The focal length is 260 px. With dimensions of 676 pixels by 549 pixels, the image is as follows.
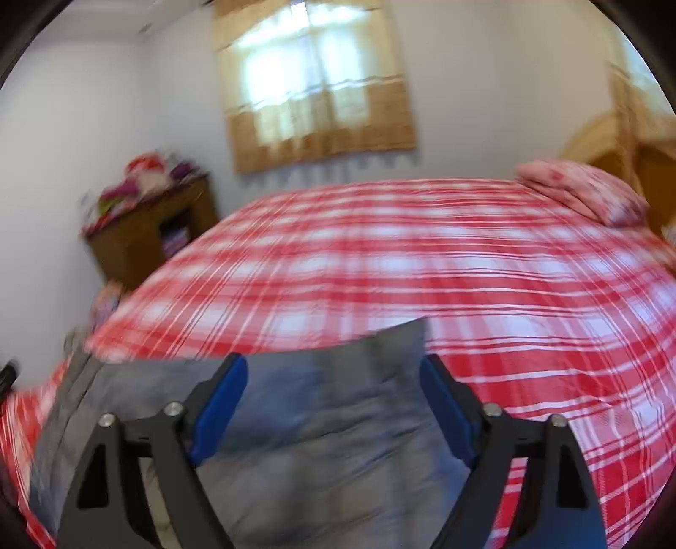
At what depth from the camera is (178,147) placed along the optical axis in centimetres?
193.7

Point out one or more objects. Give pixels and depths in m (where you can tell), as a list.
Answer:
- grey garment [321,422]: 0.206 m
- pink pillow [587,190]
- bed [465,262]: 0.431 m

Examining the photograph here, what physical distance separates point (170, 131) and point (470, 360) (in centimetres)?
286.7

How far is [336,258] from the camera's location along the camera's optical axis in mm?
522

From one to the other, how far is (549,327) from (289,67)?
2.20m

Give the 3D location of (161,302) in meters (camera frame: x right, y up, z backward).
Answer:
(-0.381, -0.034, -0.493)

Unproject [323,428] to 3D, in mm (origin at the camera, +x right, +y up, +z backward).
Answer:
(-6, -123, -202)

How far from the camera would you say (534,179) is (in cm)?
75.9

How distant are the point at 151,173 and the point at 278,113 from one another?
3.755 ft

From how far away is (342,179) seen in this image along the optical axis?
194.5cm

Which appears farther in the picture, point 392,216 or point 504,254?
point 392,216

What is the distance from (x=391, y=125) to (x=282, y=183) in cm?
102.9

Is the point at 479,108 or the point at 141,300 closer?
the point at 141,300

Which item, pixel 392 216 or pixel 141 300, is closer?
pixel 141 300

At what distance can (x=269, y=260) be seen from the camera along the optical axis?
57.5 cm

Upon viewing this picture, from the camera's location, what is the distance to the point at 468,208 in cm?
67.0

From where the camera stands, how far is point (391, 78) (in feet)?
4.52

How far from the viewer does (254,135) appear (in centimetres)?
178.8
